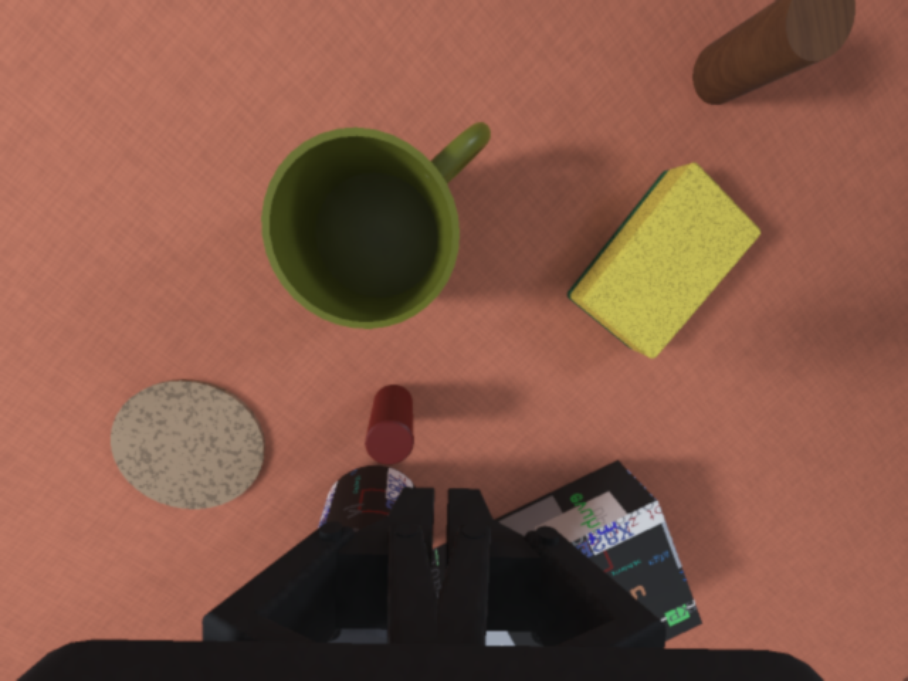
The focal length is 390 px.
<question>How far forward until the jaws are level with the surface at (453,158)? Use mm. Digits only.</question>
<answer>68</answer>
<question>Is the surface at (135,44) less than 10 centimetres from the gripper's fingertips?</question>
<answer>No</answer>
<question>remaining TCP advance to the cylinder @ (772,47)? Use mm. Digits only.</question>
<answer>94</answer>
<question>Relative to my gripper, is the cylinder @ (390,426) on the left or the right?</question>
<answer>left</answer>
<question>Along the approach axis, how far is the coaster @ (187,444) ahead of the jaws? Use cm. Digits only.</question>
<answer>14.9</answer>
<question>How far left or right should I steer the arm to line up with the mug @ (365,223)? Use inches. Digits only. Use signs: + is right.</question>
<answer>-1.8</answer>
